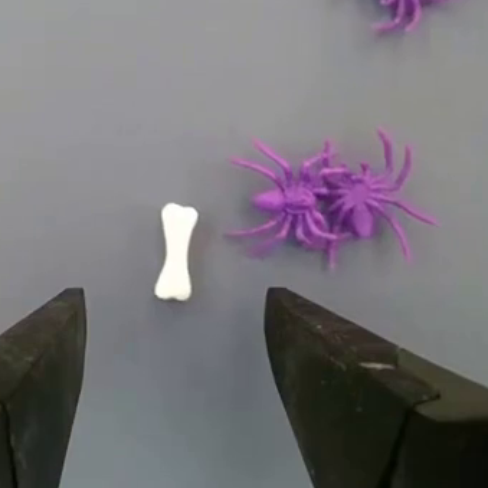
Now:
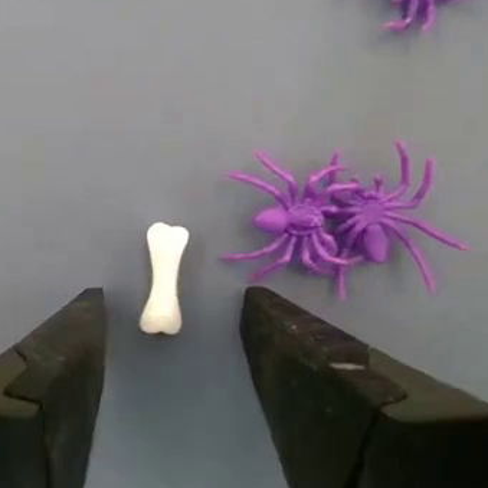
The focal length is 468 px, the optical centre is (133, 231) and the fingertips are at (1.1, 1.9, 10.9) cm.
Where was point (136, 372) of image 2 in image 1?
[150, 337]
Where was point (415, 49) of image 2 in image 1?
[401, 48]
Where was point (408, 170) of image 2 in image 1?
[391, 155]
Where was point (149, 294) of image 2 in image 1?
[163, 266]
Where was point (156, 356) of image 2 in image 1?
[169, 322]
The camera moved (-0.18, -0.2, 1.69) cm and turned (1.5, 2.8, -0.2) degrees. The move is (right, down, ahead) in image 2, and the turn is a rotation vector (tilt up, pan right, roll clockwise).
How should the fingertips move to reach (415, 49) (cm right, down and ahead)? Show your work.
Match in image 1: (401, 48)
Lens distortion: small
Without the rotation = (401, 48) rotated by (-1.5, -2.8, 0.2) degrees = (370, 67)
Parallax in x = 370 - 415 = -45 px
Pixels from centre = 370 - 133 = 237 px
Depth = (focal length × move right - pixels from centre × move ahead) / parallax = (468 × (-0.18) - 237 × 1.69) / (-45) = (-84.24 - 400.53) / (-45) = -484.77 / (-45) = 10.8 cm
Right of the camera = (x - centre x) × depth / focal length = (415 - 133) × 10.8 / 468 = 6.5 cm
Down from the camera = (y - centre y) × depth / focal length = (49 - 231) × 10.8 / 468 = -4.2 cm
Offset = (right, down, depth) - fingertips = (6.5, -4.2, 10.8) - (1.1, 1.9, 10.9) = (5.4, -6.1, -0.1) cm
Between the fingers? no
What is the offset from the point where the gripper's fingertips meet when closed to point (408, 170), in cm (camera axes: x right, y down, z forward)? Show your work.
Match in image 1: (391, 155)
Lens distortion: small
Without the rotation = (391, 155) rotated by (-1.5, -2.8, 0.2) degrees = (361, 170)
Parallax in x = 361 - 408 = -47 px
Pixels from centre = 361 - 133 = 228 px
Depth = (focal length × move right - pixels from centre × move ahead) / parallax = (468 × (-0.18) - 228 × 1.69) / (-47) = (-84.24 - 385.32) / (-47) = -469.56 / (-47) = 10.0 cm
Right of the camera = (x - centre x) × depth / focal length = (408 - 133) × 10.0 / 468 = 5.9 cm
Down from the camera = (y - centre y) × depth / focal length = (170 - 231) × 10.0 / 468 = -1.3 cm
Offset = (right, down, depth) - fingertips = (5.9, -1.3, 10.0) - (1.1, 1.9, 10.9) = (4.8, -3.2, -0.9) cm
Between the fingers? no
